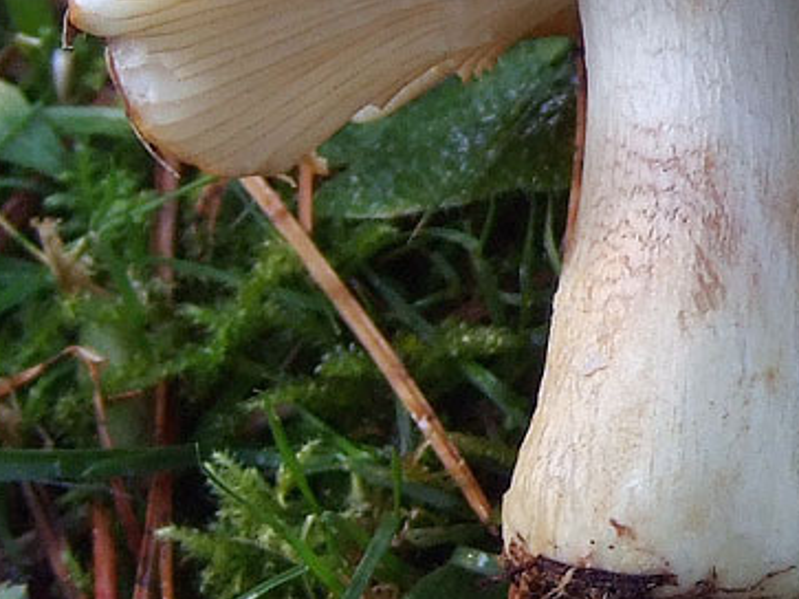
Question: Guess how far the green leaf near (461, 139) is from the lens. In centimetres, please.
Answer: 14.5cm.

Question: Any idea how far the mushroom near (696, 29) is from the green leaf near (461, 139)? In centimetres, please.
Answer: 3.5cm.

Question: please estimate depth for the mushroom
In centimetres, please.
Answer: 11.7cm.

